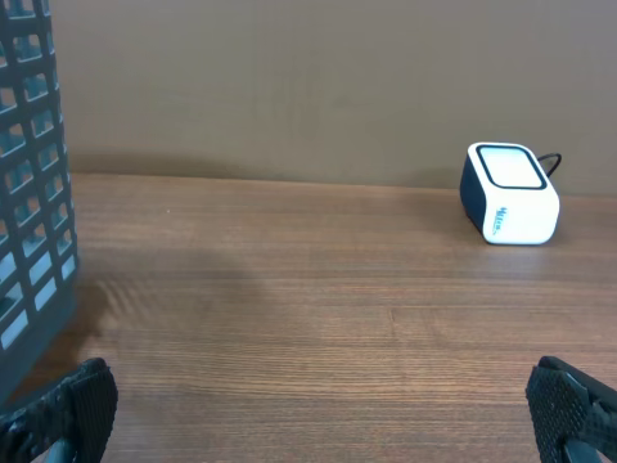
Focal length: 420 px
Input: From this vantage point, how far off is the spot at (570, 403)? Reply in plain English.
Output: Looks like 7.8 centimetres.
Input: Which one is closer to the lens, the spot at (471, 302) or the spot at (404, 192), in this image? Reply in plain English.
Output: The spot at (471, 302).
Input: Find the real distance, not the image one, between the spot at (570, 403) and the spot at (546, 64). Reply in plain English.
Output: Approximately 59.3 centimetres.
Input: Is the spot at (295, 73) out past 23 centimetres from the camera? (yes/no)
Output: yes
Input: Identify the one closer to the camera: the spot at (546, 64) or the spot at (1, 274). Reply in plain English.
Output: Should be the spot at (1, 274).
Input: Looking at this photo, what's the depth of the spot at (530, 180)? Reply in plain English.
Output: I'd estimate 48.2 centimetres.
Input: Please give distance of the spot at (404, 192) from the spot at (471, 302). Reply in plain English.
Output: Close to 25.1 centimetres.
